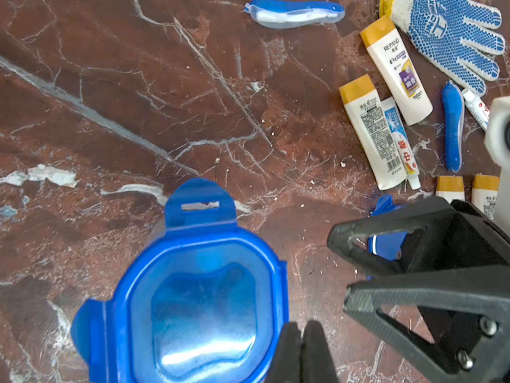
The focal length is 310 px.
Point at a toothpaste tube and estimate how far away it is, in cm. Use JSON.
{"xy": [388, 105], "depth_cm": 37.2}
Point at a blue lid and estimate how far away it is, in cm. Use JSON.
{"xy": [162, 321], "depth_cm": 13.8}
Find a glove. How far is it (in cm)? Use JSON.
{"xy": [447, 24], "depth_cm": 40.7}
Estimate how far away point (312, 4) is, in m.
0.324
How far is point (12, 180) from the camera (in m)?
0.235
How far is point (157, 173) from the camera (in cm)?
27.5
